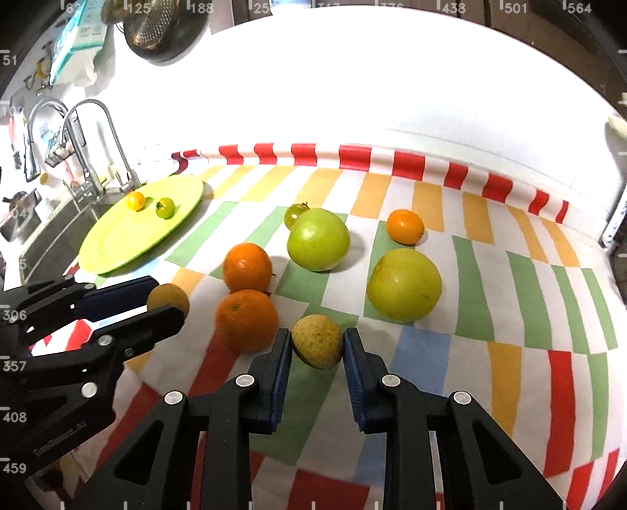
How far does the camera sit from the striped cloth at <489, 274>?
183 millimeters
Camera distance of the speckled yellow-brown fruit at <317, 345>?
106 millimeters
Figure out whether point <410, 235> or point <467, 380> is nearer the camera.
point <467, 380>
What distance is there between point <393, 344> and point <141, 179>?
604 millimeters
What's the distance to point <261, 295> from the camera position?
150 millimeters
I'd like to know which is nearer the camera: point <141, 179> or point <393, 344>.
point <393, 344>
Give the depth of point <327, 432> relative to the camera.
117 millimeters
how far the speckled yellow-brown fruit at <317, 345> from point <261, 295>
60 millimeters
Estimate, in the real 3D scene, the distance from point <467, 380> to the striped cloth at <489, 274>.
108 millimeters
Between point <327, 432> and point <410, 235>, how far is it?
168 millimeters
